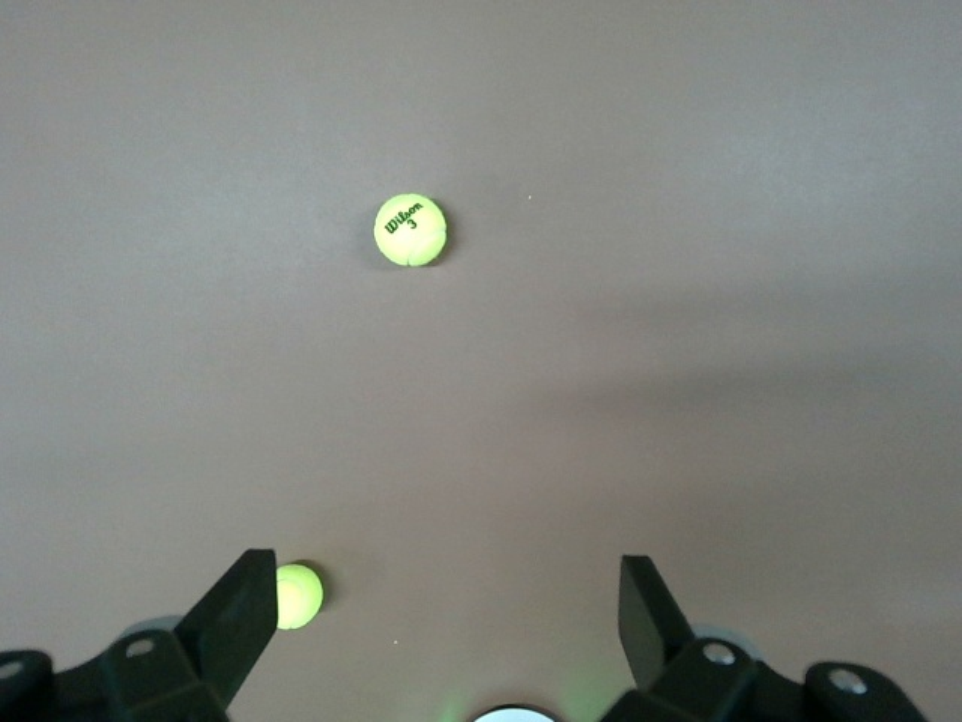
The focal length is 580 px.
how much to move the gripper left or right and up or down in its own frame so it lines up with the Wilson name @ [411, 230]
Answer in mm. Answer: 59 mm left, 154 mm up
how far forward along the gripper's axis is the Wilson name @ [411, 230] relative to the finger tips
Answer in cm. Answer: 38.6 cm
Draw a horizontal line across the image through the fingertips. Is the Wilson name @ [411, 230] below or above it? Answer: above
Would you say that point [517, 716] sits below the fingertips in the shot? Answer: yes
